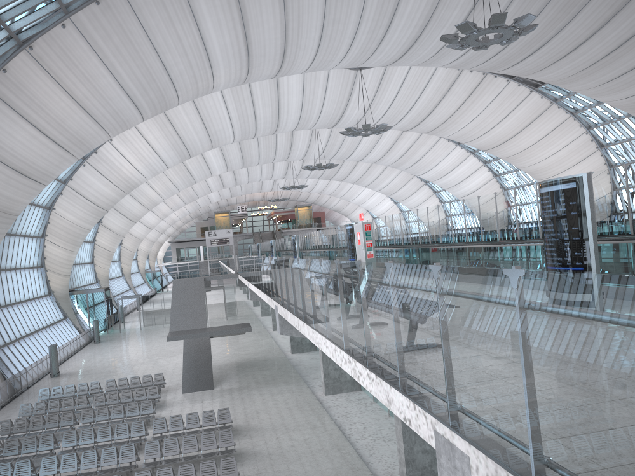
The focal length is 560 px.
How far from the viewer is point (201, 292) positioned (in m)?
29.3

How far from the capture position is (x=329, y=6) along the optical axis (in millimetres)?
26969

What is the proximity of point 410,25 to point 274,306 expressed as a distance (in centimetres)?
2133

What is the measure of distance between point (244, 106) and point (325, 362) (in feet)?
86.3

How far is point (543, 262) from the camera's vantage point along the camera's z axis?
34.8 feet

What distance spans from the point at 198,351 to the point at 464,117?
3254 centimetres

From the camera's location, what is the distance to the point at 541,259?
10.7 m

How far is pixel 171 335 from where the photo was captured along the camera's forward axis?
24.4m

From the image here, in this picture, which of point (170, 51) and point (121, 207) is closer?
point (170, 51)

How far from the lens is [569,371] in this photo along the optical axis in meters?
2.34

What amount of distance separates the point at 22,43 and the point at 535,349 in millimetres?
24781

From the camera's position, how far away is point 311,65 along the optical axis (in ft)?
107

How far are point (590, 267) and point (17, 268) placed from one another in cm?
3842

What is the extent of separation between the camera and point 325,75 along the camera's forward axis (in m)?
43.1

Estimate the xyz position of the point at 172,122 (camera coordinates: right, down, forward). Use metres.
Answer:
(-10.92, -8.67, 42.52)

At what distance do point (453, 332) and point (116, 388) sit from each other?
25983 millimetres

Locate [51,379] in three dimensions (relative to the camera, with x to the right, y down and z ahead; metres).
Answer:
(-15.02, 8.00, 31.87)

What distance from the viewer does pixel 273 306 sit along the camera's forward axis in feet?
46.6

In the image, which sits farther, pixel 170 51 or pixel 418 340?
pixel 170 51

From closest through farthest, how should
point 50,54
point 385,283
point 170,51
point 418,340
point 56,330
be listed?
point 418,340
point 385,283
point 50,54
point 170,51
point 56,330

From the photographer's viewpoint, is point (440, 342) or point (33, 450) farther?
point (33, 450)

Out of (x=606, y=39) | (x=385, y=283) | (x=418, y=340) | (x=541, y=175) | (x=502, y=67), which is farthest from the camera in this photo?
(x=541, y=175)

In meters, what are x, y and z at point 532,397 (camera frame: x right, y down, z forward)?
(1.01, 0.75, 2.64)
